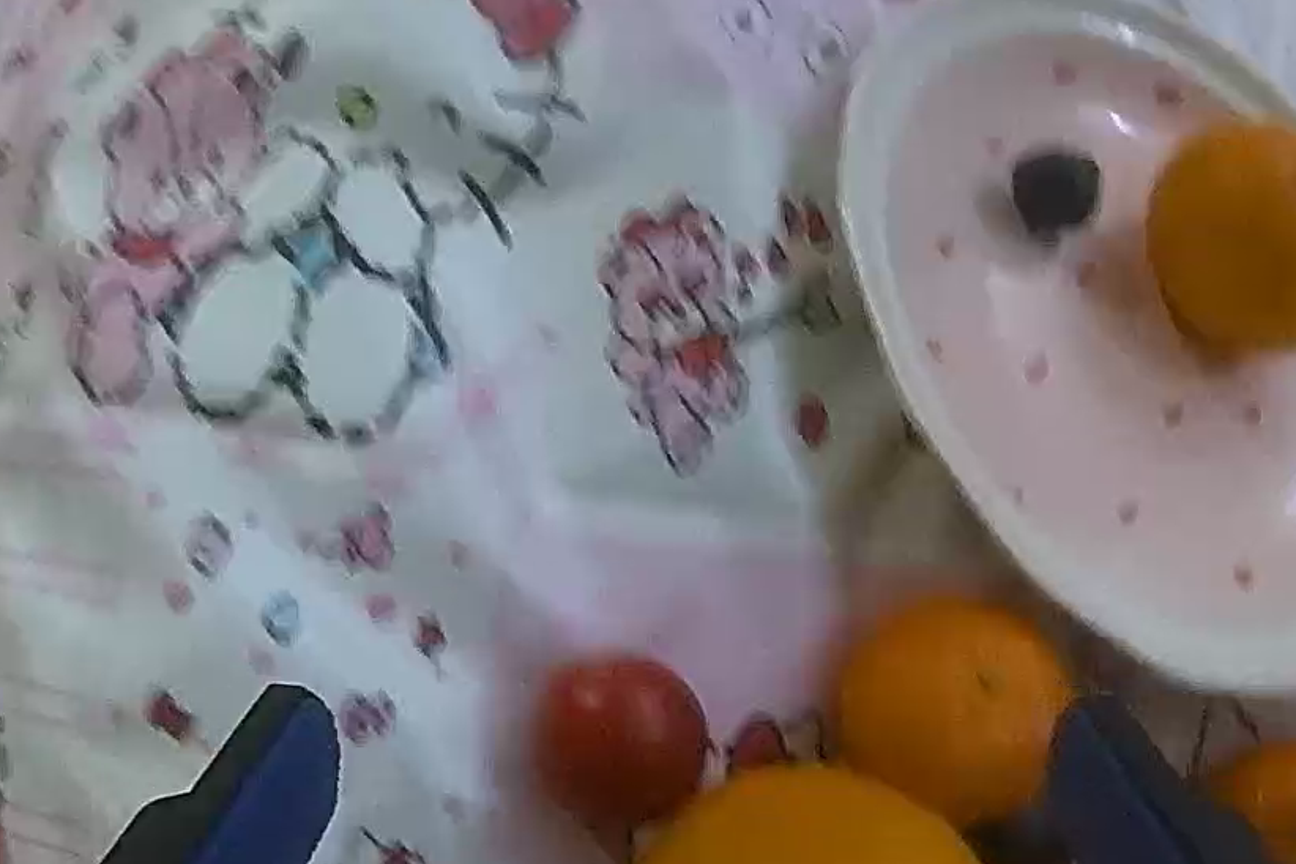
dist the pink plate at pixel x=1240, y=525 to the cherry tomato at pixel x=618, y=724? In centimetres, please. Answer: I'd say 16.6 centimetres.
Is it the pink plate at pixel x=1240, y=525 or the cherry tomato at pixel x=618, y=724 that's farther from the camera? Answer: The farther one is the pink plate.
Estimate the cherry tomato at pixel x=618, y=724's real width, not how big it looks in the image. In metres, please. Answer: 0.029 metres wide.
